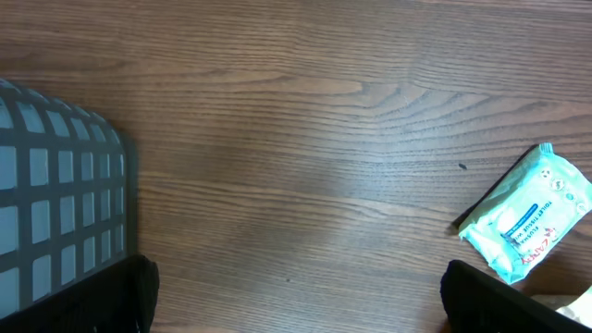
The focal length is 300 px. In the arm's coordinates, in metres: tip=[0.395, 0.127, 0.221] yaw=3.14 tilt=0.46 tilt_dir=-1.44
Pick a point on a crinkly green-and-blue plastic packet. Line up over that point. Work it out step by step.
Crinkly green-and-blue plastic packet: pixel (524, 216)
Spot straight below the gripper: (310, 198)
Error right in the picture: about 0.203 m
Error up in the picture: about -0.013 m
Picture right, in the arm's axes = (cos(yaw), sin(yaw)) = (cos(3.14), sin(3.14)) = (-1.000, 0.002)
Picture up, in the arm's axes = (-sin(yaw), cos(yaw)) = (-0.002, -1.000)
Move = error right * picture right + error up * picture up = 0.203 * (-1.000, 0.002) + (-0.013) * (-0.002, -1.000) = (-0.203, 0.013) m
Goal = tip + move = (0.395, 0.127) + (-0.203, 0.013) = (0.192, 0.140) m
Distance to move = sqrt((-0.203)^2 + 0.013^2) = 0.203 m
Lined up already (within 0.02 m)? 0.203 >= 0.02, so no
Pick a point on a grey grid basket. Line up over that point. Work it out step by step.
Grey grid basket: pixel (65, 183)
Spot straight below the gripper: (310, 198)
Error right in the picture: about -0.173 m
Error up in the picture: about 0.021 m
Picture right, in the arm's axes = (cos(yaw), sin(yaw)) = (cos(3.14), sin(3.14)) = (-1.000, 0.002)
Picture up, in the arm's axes = (-sin(yaw), cos(yaw)) = (-0.002, -1.000)
Move = error right * picture right + error up * picture up = -0.173 * (-1.000, 0.002) + 0.021 * (-0.002, -1.000) = (0.173, -0.021) m
Goal = tip + move = (0.395, 0.127) + (0.173, -0.021) = (0.568, 0.106) m
Distance to move = sqrt(0.173^2 + (-0.021)^2) = 0.174 m
Lined up already (within 0.02 m)? 0.174 >= 0.02, so no
